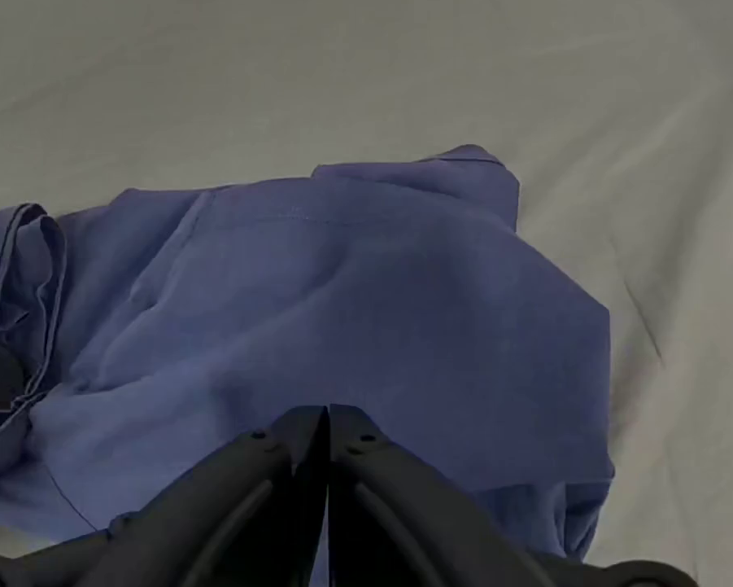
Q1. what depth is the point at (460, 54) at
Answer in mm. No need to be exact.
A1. Approximately 277 mm

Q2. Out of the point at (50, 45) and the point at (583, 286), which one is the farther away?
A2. The point at (50, 45)

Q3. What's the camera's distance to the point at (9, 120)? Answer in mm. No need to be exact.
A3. Approximately 268 mm

